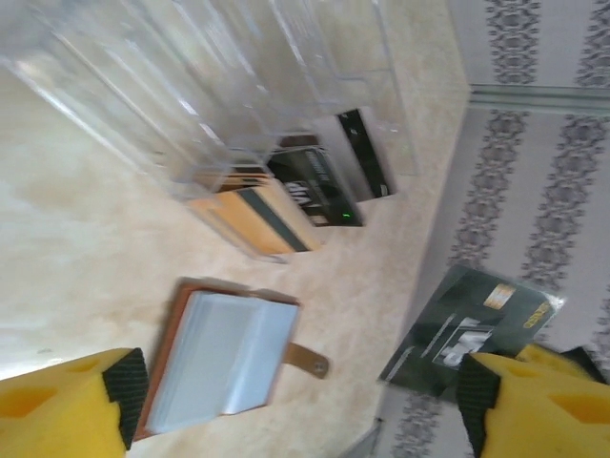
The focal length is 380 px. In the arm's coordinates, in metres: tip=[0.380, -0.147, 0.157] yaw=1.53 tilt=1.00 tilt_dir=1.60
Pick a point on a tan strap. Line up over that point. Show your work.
Tan strap: pixel (299, 357)
Where the gripper would land: (33, 241)
Gap right in the image ~ 0.185 m
Gap up in the image ~ -0.188 m
Image right, in the arm's axes = (cos(yaw), sin(yaw)) = (cos(1.53), sin(1.53)) = (0.041, 0.999)
Image up, in the arm's axes = (-sin(yaw), cos(yaw)) = (-0.999, 0.041)
Move = gap right * image right + gap up * image up = 0.185 * (0.041, 0.999) + (-0.188) * (-0.999, 0.041) = (0.195, 0.177) m
Target = tip + move = (0.380, -0.147) + (0.195, 0.177) = (0.575, 0.030) m
Distance to move = sqrt(0.195**2 + 0.177**2) = 0.263 m
Lined up before moving (within 0.02 m)? 0.263 >= 0.02, so no
